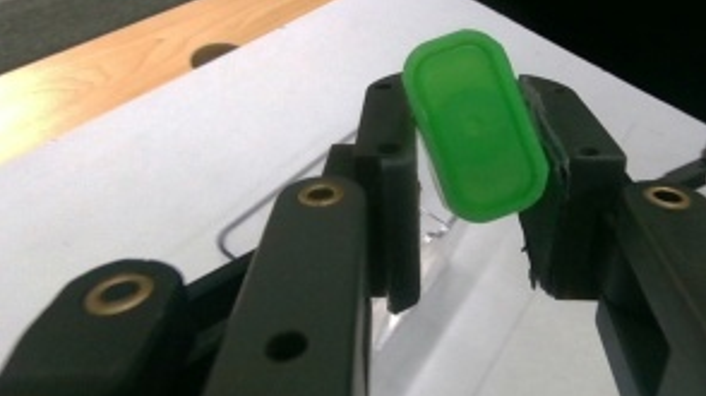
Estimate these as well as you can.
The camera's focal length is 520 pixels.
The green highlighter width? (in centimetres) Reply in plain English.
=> Approximately 1.8 cm.
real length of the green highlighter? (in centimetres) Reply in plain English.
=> It's about 3.2 cm long.
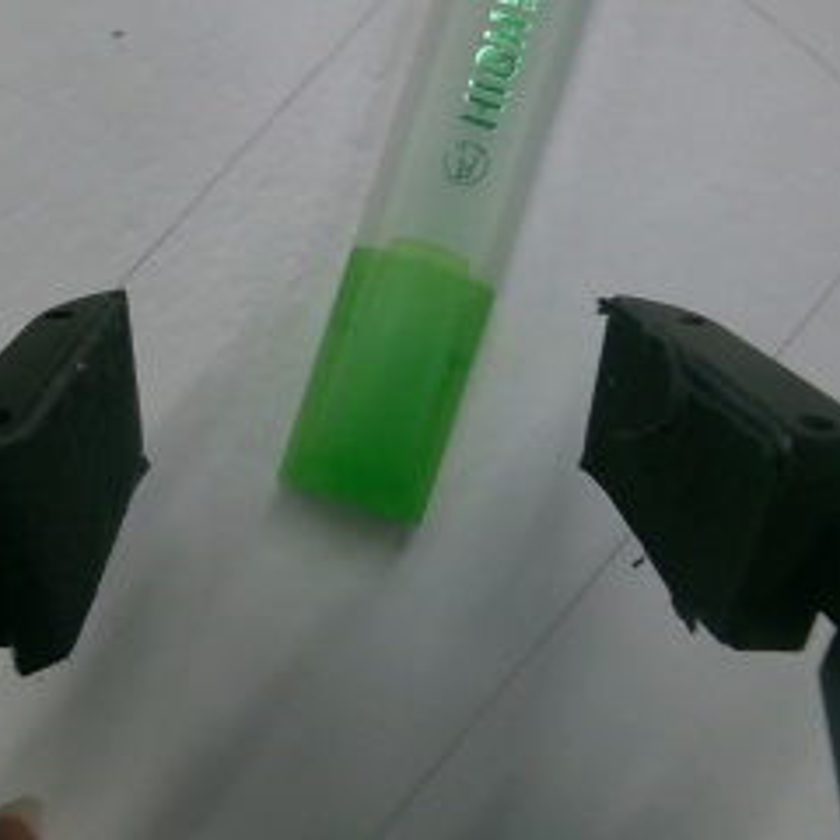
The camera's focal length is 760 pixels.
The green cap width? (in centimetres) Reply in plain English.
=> Approximately 2.4 cm.
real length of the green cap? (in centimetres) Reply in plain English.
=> It's about 4.1 cm long.
